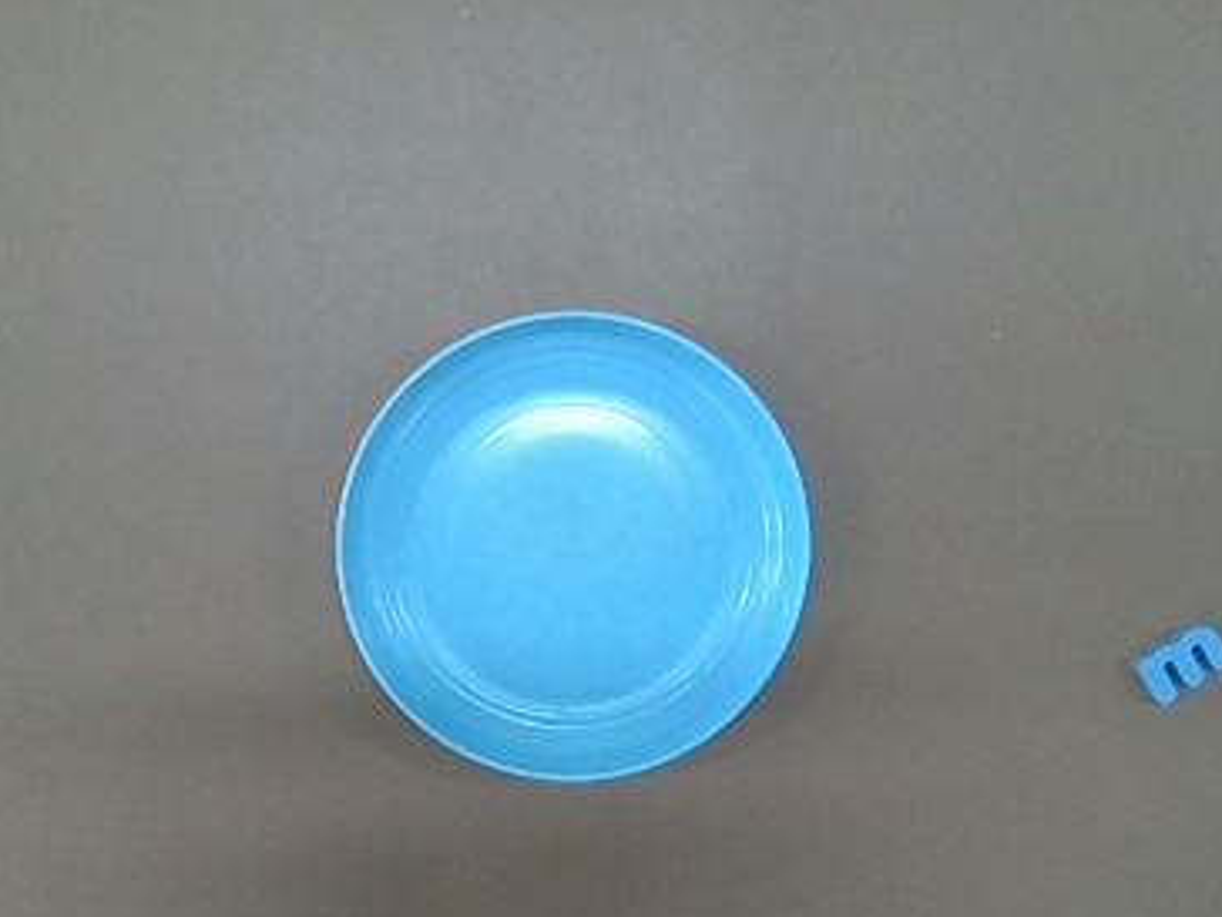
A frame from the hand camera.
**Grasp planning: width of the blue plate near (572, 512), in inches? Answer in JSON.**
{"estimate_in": 7.7}

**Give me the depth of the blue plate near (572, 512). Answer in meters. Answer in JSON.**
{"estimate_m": 0.557}

